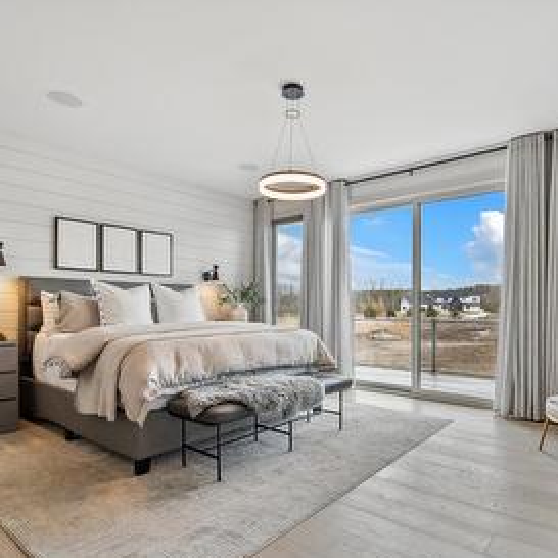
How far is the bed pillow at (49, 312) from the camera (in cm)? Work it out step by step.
Endpoints: (50, 292), (50, 333)
Actual size ≈ 37.9 cm
Size in pixels = 333 - 292 = 41 px
Focal length ≈ 430 px
Distance = focal length · actual size / size in pixels = 430 · 37.9 / 41 = 397.5 cm
